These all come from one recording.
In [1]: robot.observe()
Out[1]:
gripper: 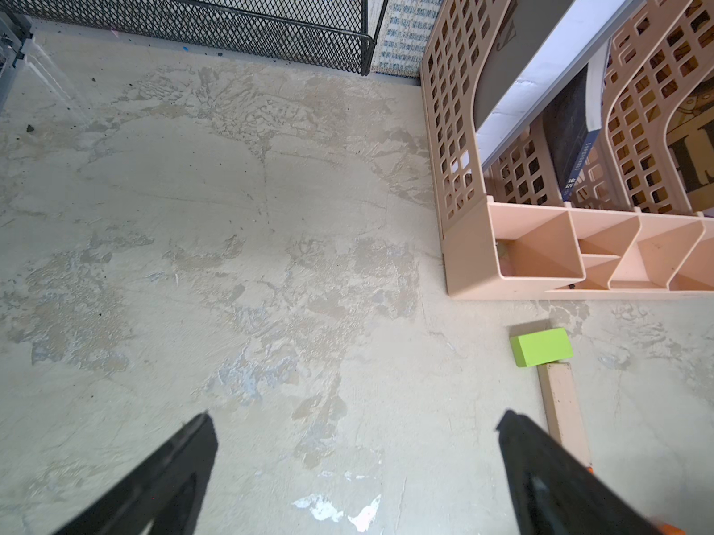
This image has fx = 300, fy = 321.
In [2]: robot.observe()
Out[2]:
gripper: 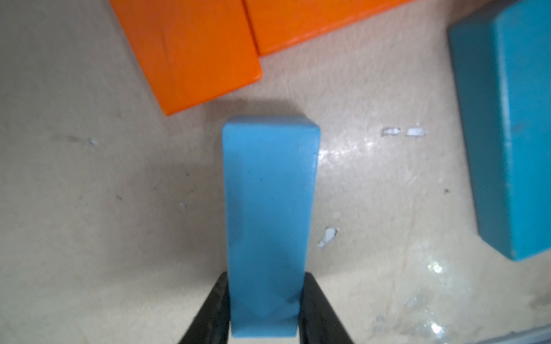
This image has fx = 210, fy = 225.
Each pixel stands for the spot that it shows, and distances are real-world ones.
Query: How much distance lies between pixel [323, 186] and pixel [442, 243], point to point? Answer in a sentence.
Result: The distance of pixel [323, 186] from pixel [442, 243] is about 64 millimeters.
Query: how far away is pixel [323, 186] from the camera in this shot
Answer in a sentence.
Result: The estimated depth of pixel [323, 186] from the camera is 80 millimeters.
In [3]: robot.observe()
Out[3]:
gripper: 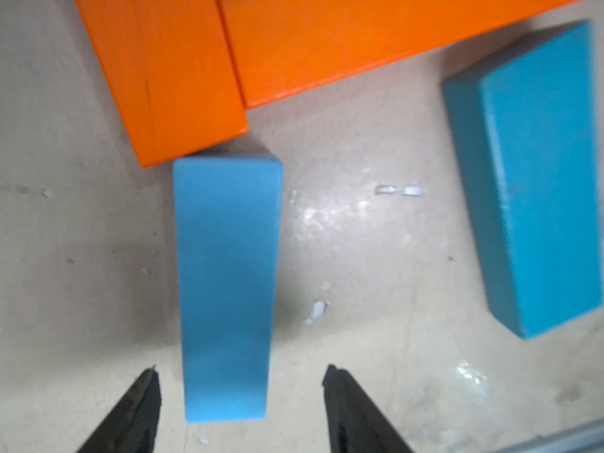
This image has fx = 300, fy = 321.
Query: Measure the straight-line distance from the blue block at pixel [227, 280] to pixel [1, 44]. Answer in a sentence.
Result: The segment joining the blue block at pixel [227, 280] and pixel [1, 44] has a length of 77 millimeters.
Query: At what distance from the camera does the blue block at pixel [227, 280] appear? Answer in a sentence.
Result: The distance between the lens and the blue block at pixel [227, 280] is 78 millimeters.
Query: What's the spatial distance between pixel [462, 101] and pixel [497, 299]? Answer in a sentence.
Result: Taking depth into account, pixel [462, 101] and pixel [497, 299] are 69 millimeters apart.
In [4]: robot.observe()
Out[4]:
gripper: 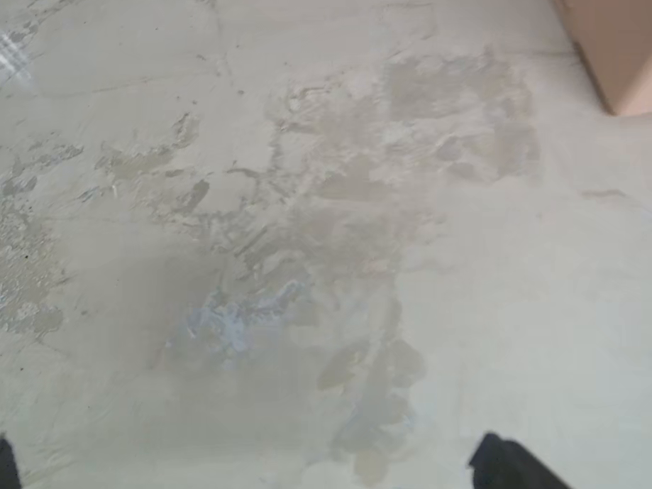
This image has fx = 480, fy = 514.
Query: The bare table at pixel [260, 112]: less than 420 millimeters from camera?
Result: Yes.
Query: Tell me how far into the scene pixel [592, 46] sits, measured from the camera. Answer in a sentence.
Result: From the viewpoint of this photo, pixel [592, 46] is 250 millimeters away.
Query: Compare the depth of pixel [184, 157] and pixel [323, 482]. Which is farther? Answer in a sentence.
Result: Between pixel [323, 482] and pixel [184, 157], the one that lies farther from the camera is pixel [184, 157].
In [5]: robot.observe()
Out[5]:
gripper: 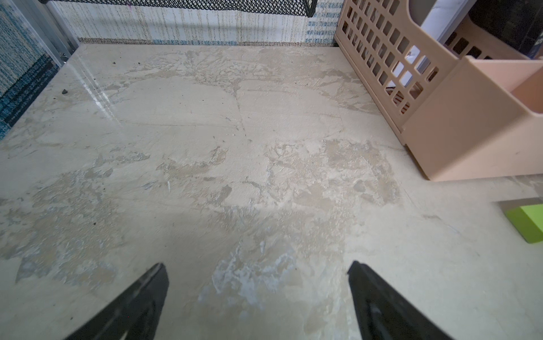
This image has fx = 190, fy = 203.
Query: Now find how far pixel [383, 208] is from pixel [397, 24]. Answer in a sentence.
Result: The straight-line distance between pixel [397, 24] and pixel [383, 208] is 204 millimeters.
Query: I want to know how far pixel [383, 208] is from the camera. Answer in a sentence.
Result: The distance between the lens and pixel [383, 208] is 186 millimeters.
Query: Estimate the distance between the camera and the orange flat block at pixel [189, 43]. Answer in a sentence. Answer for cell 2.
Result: In camera coordinates, the orange flat block at pixel [189, 43] has a depth of 50 millimeters.
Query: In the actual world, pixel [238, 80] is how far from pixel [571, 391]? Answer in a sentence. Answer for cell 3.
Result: Pixel [571, 391] lies at a distance from pixel [238, 80] of about 192 millimeters.
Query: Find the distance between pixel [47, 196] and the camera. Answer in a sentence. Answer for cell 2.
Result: The depth of pixel [47, 196] is 73 millimeters.
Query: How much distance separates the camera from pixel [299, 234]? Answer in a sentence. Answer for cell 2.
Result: The depth of pixel [299, 234] is 71 millimeters.
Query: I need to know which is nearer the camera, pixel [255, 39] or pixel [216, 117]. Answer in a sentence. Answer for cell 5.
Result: Looking at pixel [255, 39] and pixel [216, 117], what sits nearer the lens is pixel [216, 117].
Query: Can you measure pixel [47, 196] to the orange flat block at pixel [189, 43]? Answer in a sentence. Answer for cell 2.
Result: The vector from pixel [47, 196] to the orange flat block at pixel [189, 43] has a length of 75 millimeters.
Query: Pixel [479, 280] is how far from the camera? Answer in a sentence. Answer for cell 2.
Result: Looking through the camera, pixel [479, 280] is about 109 millimeters away.
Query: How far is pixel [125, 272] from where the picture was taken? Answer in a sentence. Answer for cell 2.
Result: As far as I can tell, pixel [125, 272] is 89 millimeters from the camera.
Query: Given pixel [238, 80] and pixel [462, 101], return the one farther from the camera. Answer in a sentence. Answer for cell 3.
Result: Comparing pixel [462, 101] and pixel [238, 80], the more distant object is pixel [462, 101].
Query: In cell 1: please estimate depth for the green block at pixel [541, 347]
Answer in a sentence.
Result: Seen from the camera, the green block at pixel [541, 347] lies at a depth of 308 millimeters.
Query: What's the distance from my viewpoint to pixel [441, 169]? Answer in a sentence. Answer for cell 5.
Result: The estimated depth of pixel [441, 169] from the camera is 189 millimeters.
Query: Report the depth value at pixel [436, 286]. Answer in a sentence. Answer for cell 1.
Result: The distance between the lens and pixel [436, 286] is 320 millimeters.
